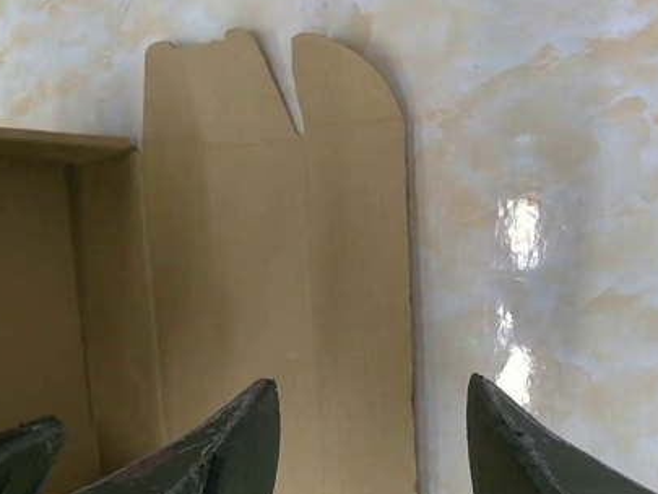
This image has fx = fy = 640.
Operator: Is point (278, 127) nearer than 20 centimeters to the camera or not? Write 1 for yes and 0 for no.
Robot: 0
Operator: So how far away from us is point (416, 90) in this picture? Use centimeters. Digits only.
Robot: 25.7
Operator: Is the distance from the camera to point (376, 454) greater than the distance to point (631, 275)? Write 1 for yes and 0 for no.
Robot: 1
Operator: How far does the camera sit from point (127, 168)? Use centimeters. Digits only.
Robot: 32.9
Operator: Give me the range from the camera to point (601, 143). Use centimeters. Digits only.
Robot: 22.5
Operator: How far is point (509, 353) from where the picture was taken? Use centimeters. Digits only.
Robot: 24.5
